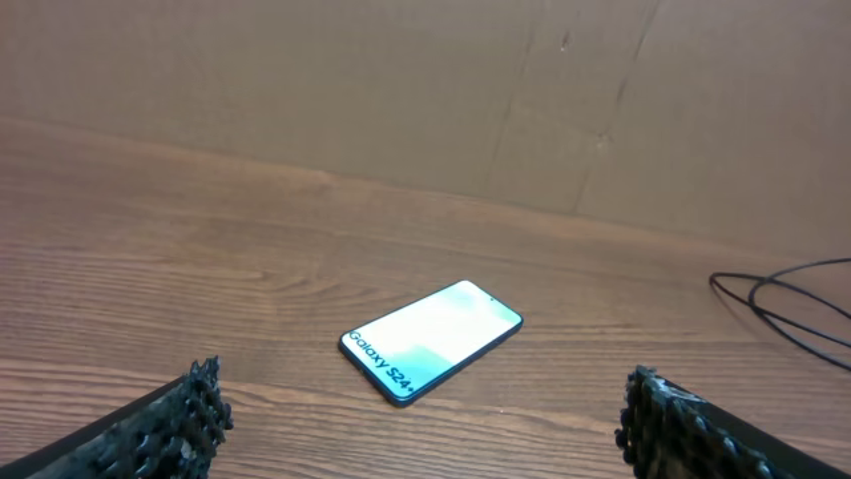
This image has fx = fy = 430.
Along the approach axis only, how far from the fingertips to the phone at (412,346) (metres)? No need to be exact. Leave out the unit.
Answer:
0.19
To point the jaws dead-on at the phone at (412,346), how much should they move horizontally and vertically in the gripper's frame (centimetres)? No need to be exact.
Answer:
1 to the left, 15 down
